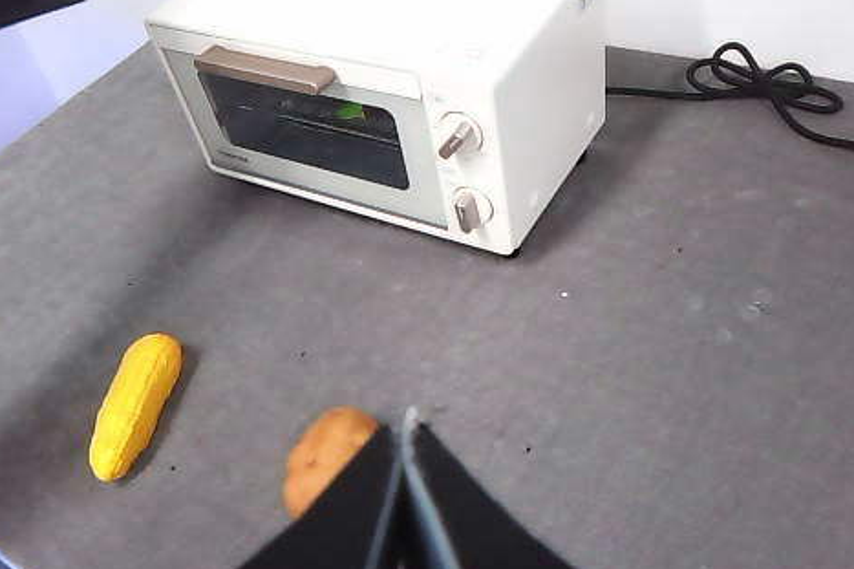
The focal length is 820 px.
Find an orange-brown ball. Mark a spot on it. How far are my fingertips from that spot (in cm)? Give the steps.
Where the fingertips would meet: at (405, 443), depth ≈ 13.4 cm
Orange-brown ball: at (330, 452), depth ≈ 57.1 cm
Forward = object depth − fingertip depth = 57.1 − 13.4 = 43.7 cm
Right of the fingertips ≈ -5.3 cm
Down from the fingertips ≈ 9.1 cm
Distance = √(forward² + right² + down²) = √(43.7² + (-5.3)² + 9.1²) = 45.0 cm
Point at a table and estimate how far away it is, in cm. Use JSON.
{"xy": [721, 343], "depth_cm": 64.3}
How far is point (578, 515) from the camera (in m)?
0.57
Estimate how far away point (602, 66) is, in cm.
76.6
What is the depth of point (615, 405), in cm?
62.2
